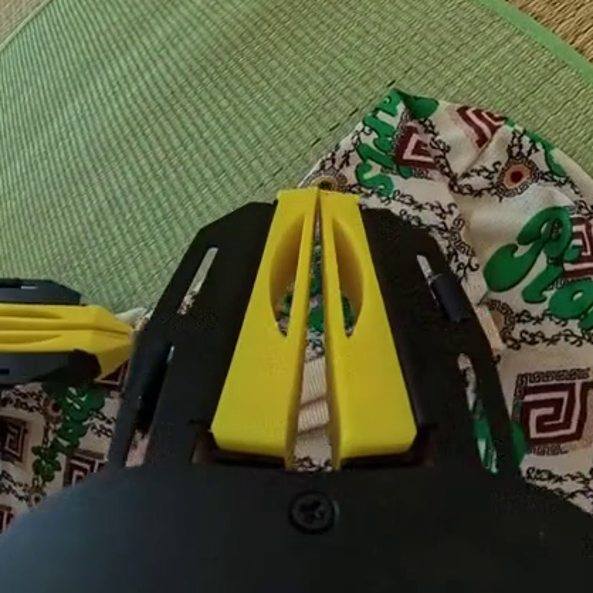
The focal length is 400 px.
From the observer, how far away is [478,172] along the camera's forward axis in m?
0.195

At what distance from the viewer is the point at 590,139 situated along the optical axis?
181mm

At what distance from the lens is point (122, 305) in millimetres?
272

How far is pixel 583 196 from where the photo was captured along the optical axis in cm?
17.8

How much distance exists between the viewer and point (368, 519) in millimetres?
52

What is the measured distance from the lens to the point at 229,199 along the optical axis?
0.760ft

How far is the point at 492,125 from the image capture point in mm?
192

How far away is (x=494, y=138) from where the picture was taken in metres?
0.192
